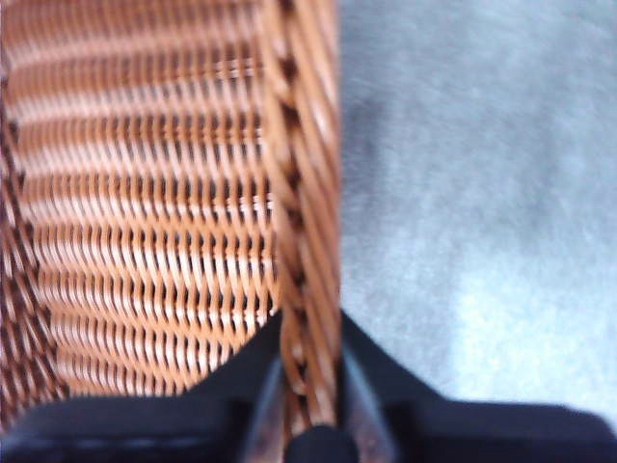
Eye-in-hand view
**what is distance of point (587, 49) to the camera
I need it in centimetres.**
11.8

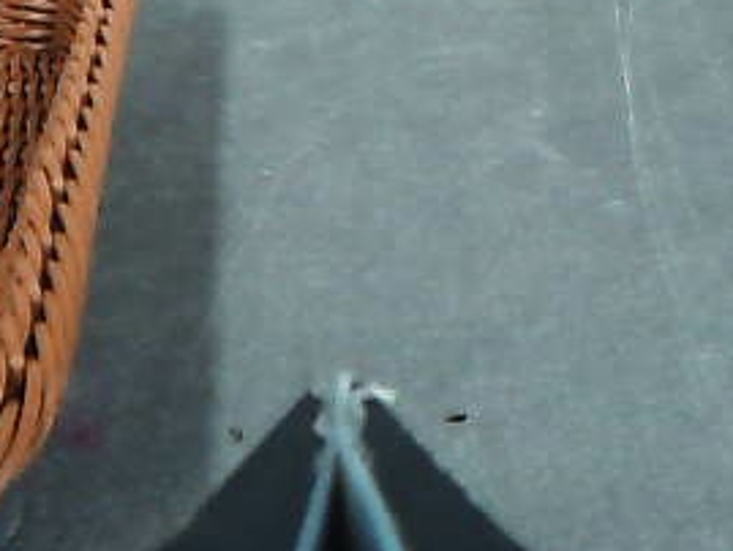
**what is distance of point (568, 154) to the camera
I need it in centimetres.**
38.8

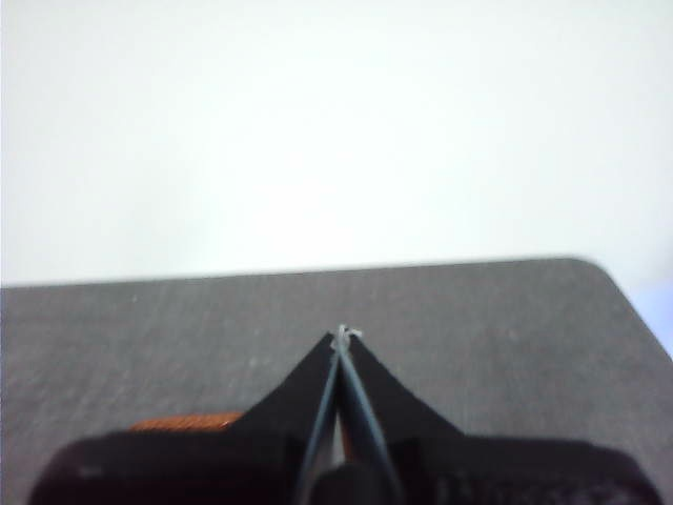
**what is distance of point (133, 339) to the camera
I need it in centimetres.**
67.2

